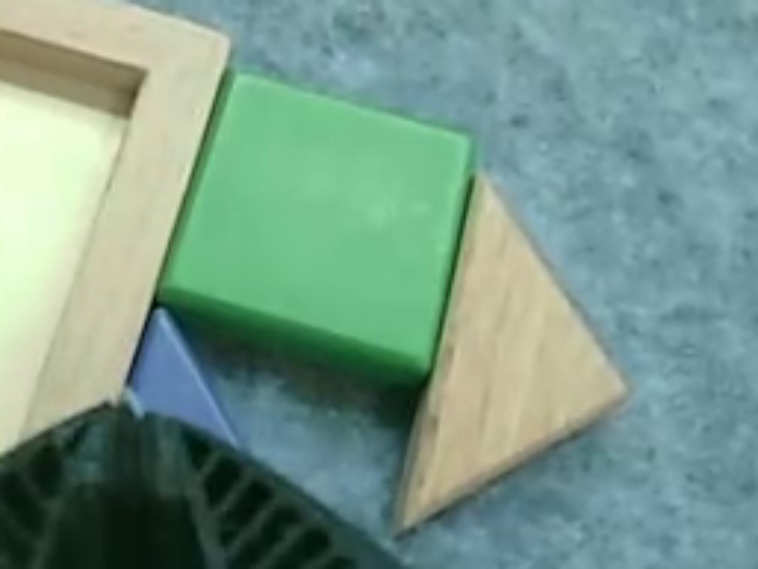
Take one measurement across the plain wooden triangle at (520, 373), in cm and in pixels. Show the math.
True size ≈ 2.4 cm
Endpoints: (437, 353), (623, 399)
Size in pixels = √((623 − 437)² + (399 − 353)²) = 192 px
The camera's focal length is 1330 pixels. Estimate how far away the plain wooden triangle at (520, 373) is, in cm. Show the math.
Depth = focal length × true size / size in pixels = 1330 × 2.4 / 192 = 16.6 cm
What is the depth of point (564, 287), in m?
0.181
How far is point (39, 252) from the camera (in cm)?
17.5
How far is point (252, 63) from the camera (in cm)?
19.2
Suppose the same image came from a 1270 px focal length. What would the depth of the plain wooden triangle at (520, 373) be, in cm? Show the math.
Depth = focal length × true size / size in pixels = 1270 × 2.4 / 192 = 15.9 cm
